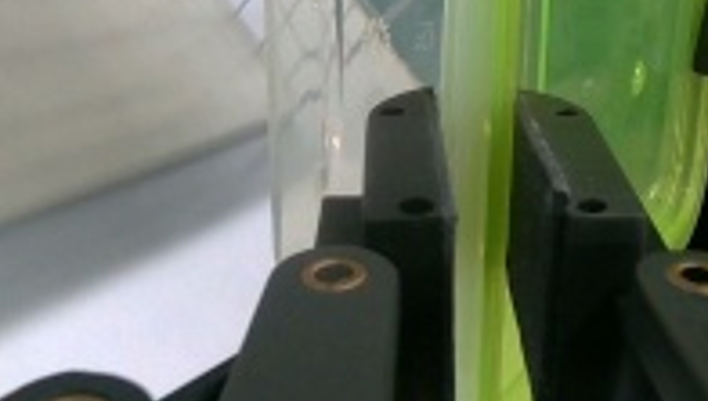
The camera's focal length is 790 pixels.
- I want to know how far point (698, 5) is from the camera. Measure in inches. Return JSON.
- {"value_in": 8.4}
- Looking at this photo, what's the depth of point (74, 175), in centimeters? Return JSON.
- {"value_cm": 34.7}
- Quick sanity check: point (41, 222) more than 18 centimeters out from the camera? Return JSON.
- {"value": true}
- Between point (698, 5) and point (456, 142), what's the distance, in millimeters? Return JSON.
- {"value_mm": 139}
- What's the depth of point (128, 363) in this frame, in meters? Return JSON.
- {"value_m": 0.330}
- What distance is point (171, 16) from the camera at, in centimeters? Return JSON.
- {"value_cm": 43.3}
